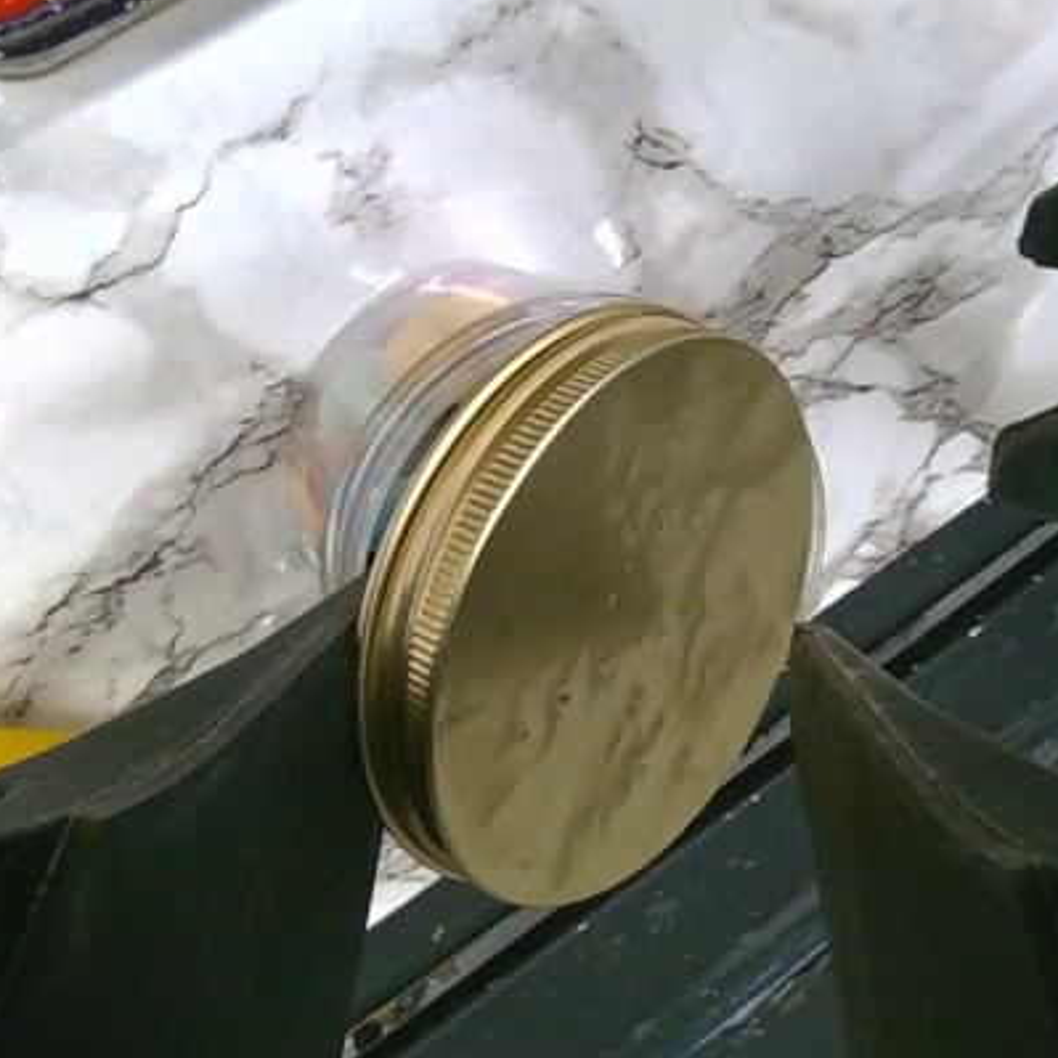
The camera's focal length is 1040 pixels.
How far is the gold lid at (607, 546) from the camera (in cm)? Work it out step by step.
Physical size ≈ 7.8 cm
Endpoints: (458, 876), (706, 330)
Size in the image = √((706 − 458)² + (876 − 330)²) = 600 px
Depth = focal length × physical size ÷ size in the image = 1040 × 7.8 ÷ 600 = 13.5 cm
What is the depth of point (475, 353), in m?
0.148
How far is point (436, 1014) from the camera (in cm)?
25.7
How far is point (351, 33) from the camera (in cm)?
18.2
